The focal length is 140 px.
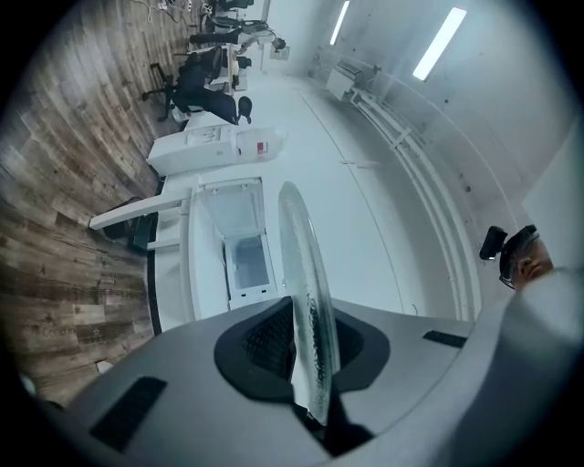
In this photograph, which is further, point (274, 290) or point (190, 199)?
point (274, 290)

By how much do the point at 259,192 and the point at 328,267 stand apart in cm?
81.3

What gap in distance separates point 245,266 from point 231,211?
32.3 centimetres

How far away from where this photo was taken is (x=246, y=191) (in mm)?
490

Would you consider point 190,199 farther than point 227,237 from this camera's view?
No

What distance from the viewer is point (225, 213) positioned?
0.56 metres

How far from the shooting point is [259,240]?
0.78m

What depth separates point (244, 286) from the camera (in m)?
0.67

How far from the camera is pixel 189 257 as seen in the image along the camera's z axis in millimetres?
363

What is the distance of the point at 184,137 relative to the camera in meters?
0.95

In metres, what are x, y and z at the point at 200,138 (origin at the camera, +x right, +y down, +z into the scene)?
(-0.868, -0.855, 0.980)

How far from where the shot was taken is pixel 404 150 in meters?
1.43

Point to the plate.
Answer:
(306, 283)

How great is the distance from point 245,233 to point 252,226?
79mm

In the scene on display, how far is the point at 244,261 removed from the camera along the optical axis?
725 mm

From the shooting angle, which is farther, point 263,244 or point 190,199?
point 263,244

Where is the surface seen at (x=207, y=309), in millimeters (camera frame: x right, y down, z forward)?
(-278, 253, 362)

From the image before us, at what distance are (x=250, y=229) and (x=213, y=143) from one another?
93.9cm
